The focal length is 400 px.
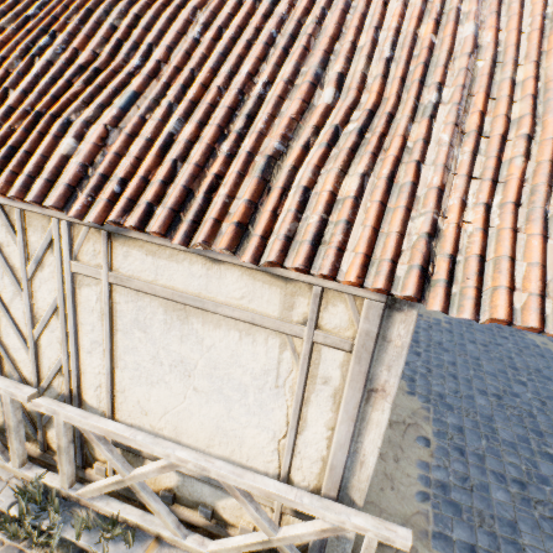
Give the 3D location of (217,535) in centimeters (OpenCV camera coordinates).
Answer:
(-57, 255, 397)

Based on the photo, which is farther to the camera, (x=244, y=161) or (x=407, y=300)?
(x=244, y=161)

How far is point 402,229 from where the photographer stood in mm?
2673

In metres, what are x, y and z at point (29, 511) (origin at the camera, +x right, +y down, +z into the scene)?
(-2.27, 2.19, 3.90)

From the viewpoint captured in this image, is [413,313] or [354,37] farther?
[354,37]

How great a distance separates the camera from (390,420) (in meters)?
5.81

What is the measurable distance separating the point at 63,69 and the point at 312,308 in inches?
138

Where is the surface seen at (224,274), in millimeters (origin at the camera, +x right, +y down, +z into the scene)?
(-384, -17, 3084)

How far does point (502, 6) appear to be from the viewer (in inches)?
143

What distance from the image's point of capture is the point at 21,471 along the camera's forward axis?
424 cm

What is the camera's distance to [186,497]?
4.03 meters

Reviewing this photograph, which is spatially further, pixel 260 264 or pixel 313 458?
pixel 313 458

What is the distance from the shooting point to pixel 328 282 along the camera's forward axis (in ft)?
9.00

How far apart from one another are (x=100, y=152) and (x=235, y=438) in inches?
108

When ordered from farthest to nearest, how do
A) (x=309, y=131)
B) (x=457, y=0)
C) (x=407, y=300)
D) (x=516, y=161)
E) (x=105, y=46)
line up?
(x=105, y=46)
(x=457, y=0)
(x=309, y=131)
(x=516, y=161)
(x=407, y=300)

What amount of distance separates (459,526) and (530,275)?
343 centimetres

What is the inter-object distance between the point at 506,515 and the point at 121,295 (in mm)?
4925

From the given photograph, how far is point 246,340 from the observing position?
320cm

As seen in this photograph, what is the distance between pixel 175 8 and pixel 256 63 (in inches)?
53.8

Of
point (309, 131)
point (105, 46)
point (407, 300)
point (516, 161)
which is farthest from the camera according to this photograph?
point (105, 46)

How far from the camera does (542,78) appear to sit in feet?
10.3

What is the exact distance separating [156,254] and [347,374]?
177cm

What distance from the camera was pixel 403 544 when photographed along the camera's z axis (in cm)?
281
